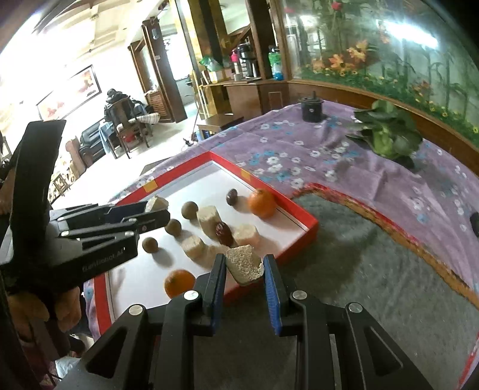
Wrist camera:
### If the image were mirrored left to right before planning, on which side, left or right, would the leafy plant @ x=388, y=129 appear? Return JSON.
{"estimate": "left"}

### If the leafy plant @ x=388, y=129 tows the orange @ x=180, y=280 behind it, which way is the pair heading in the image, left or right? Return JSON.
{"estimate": "right"}

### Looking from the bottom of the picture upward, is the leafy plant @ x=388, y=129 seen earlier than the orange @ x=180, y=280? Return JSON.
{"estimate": "no"}

